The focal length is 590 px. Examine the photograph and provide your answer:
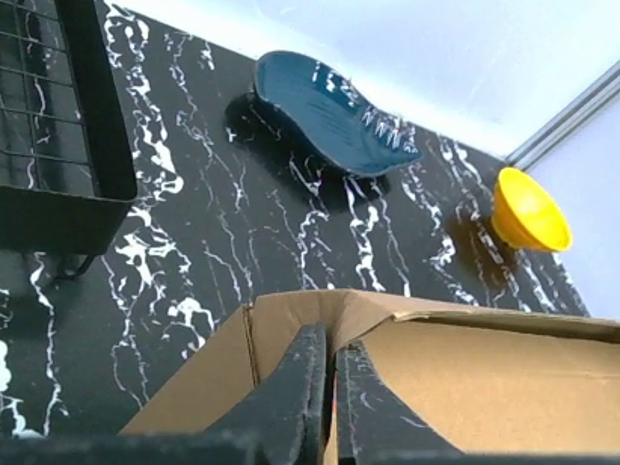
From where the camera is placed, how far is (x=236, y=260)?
17.36 inches

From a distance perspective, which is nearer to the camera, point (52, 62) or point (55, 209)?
point (55, 209)

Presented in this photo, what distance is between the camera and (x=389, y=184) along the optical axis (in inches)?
25.37

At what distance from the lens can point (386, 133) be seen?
2.152ft

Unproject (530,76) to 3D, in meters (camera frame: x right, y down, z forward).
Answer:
(0.304, -0.215, 0.809)

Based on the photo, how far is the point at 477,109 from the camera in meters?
0.838

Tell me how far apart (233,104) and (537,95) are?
49.9 cm

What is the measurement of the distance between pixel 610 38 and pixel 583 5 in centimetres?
9.4

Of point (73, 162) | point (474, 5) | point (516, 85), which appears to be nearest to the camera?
point (73, 162)

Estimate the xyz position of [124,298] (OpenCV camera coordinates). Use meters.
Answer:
(-0.114, 0.041, 0.366)

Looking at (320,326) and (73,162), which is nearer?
(320,326)

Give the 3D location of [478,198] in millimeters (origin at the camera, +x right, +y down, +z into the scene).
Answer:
(220, -44, 760)

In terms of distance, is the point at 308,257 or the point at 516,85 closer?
the point at 308,257

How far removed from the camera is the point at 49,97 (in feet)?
1.421

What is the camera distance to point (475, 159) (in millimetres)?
830

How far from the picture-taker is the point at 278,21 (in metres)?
0.641

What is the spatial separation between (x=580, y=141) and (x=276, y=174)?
1.827 feet

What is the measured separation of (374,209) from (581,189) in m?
0.427

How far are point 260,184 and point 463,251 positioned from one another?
263mm

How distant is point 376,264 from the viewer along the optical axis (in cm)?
53.9

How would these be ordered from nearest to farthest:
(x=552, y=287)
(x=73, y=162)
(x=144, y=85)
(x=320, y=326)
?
1. (x=320, y=326)
2. (x=73, y=162)
3. (x=144, y=85)
4. (x=552, y=287)

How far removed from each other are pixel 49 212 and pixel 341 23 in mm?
455

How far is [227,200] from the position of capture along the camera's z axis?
0.476m
